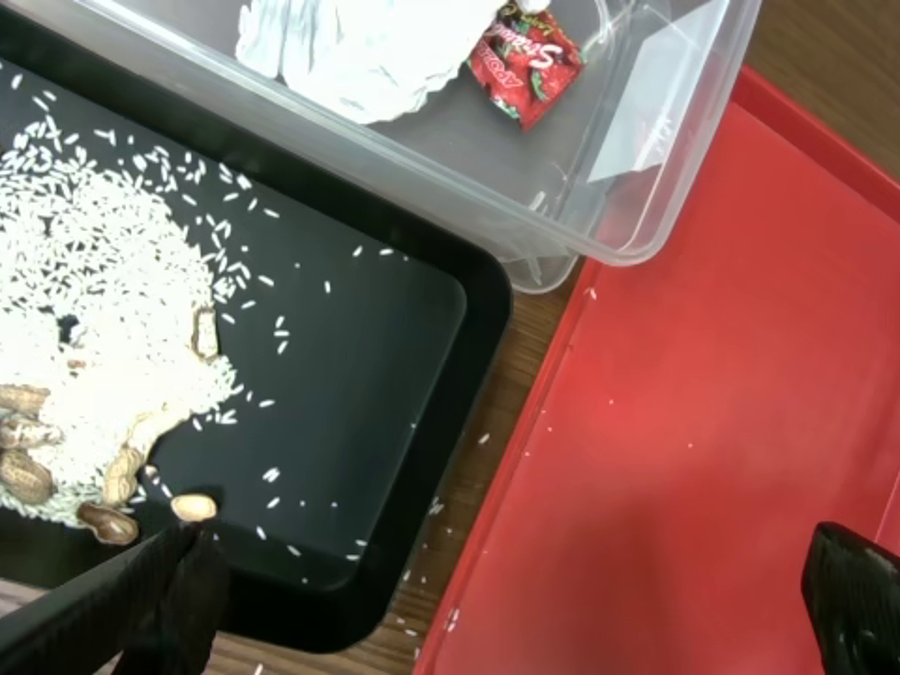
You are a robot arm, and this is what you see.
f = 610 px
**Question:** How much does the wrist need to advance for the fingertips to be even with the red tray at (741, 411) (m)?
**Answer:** 0.242

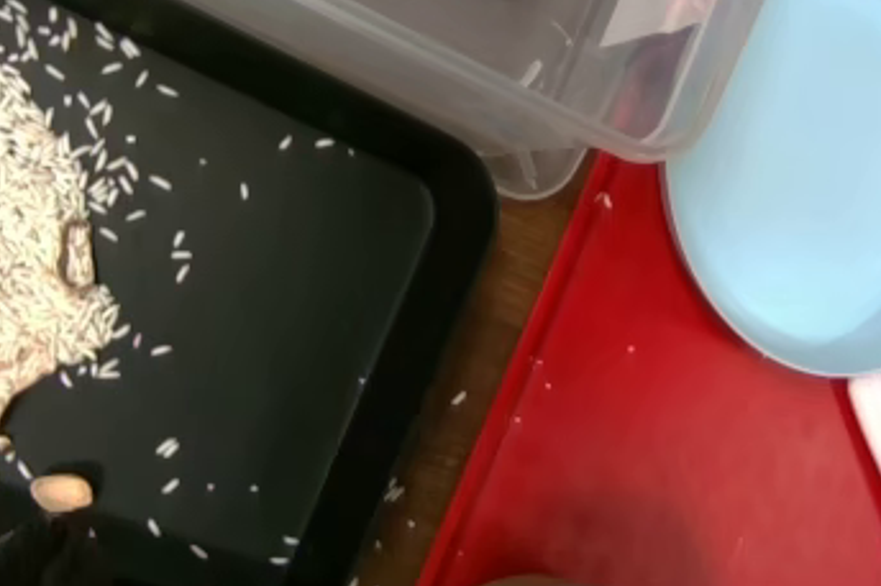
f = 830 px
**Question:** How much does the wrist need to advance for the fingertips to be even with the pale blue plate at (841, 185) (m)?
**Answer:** 0.277

